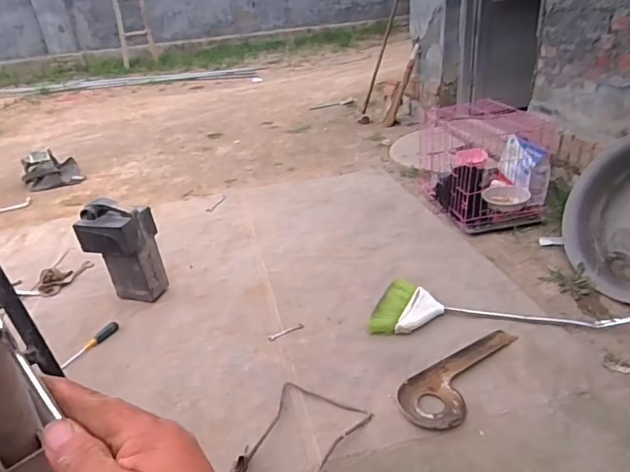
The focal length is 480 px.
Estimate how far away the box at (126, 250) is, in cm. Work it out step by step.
Opposite edges: (117, 203), (117, 296)
Physical span: about 33.6 cm
Apparent span = 296 - 203 = 93 px
Depth = focal length * physical span / apparent span = 480 * 33.6 / 93 = 173.4 cm
